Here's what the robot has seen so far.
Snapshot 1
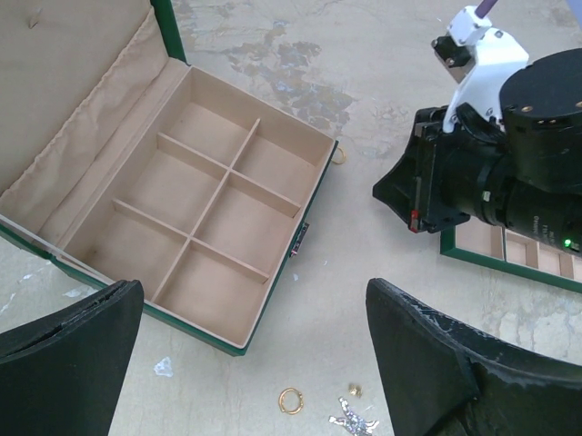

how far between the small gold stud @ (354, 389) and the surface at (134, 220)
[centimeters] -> ~26.9 centimetres
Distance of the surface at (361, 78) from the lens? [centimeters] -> ~51.9 centimetres
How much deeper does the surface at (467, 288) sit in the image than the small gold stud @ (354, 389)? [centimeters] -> ~7.2 centimetres
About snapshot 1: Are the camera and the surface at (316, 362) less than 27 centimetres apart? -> No
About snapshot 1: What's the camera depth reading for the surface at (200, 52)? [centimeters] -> ~46.7 centimetres
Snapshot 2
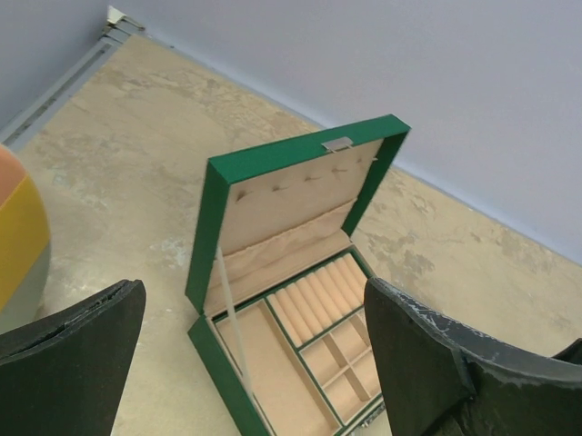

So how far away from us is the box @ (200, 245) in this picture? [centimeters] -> ~32.8 centimetres
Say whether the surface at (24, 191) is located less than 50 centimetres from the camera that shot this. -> Yes
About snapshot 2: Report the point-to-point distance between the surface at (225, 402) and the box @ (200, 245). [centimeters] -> ~17.9 centimetres
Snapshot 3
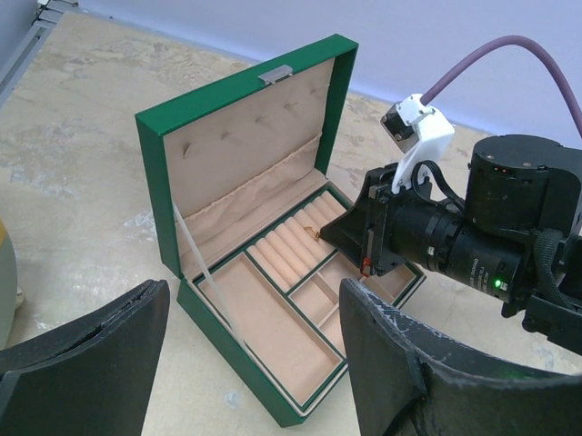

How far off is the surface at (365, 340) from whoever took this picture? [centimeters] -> ~10.9 centimetres
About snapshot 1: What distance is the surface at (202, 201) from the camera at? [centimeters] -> ~39.9 centimetres
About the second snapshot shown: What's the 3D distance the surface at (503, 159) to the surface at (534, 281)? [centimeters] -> ~23.6 centimetres
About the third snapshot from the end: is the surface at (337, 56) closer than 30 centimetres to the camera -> No
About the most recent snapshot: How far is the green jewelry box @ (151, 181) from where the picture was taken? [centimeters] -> ~29.4 centimetres
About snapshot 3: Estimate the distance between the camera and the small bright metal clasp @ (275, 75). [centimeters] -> ~30.8 centimetres
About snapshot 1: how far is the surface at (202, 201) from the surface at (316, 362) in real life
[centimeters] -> ~19.7 centimetres
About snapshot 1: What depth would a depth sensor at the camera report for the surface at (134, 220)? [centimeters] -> ~37.1 centimetres
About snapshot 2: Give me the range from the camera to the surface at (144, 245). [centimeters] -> ~44.9 centimetres
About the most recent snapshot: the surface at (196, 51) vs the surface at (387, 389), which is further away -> The surface at (196, 51)
